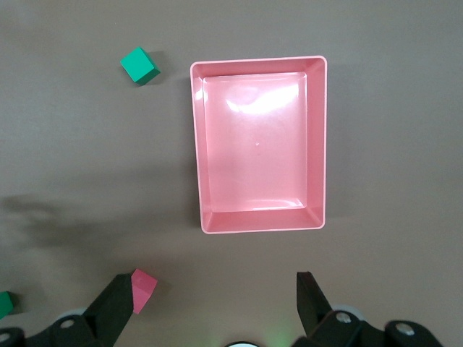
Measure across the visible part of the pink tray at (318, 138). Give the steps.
True size ≈ 32.7 cm
Edge pixels: (258, 59), (266, 231)
Size in pixels = √((266 − 258)² + (231 − 59)²) = 172 px
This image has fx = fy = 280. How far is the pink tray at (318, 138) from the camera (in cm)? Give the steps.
Distance = focal length × true size ÷ size in pixels = 280 × 32.7 ÷ 172 = 53.2 cm
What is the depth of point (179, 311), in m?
0.70
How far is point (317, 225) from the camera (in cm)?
54.5
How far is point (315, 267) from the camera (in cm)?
67.2
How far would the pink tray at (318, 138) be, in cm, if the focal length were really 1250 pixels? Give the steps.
Distance = focal length × true size ÷ size in pixels = 1250 × 32.7 ÷ 172 = 237.6 cm
